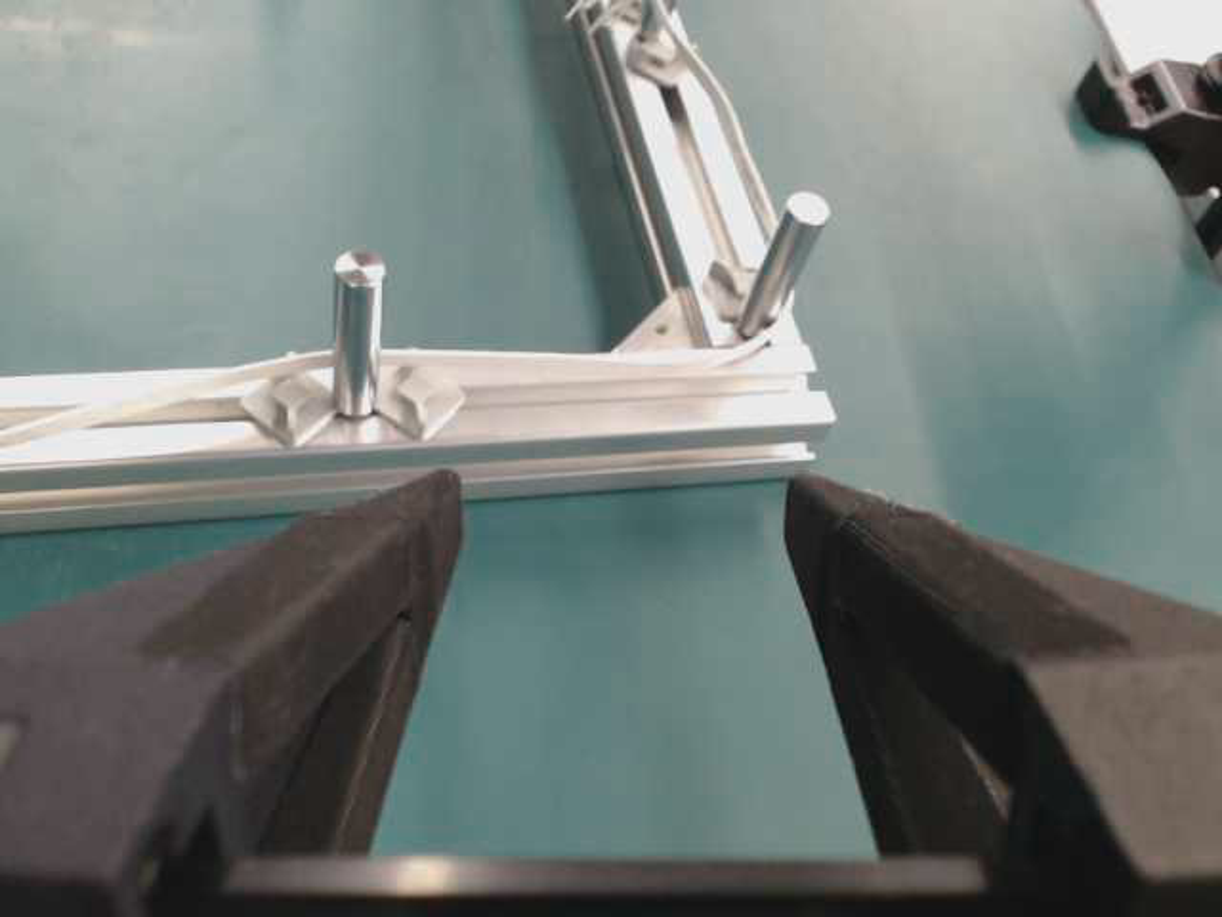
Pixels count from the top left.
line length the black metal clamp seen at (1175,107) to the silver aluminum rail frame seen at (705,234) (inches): 10
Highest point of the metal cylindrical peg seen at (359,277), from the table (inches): 3
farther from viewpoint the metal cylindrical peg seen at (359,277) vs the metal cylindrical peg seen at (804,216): metal cylindrical peg seen at (804,216)
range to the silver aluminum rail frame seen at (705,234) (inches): 16
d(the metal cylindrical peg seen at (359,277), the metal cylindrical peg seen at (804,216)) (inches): 5
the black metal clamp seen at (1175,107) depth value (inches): 21
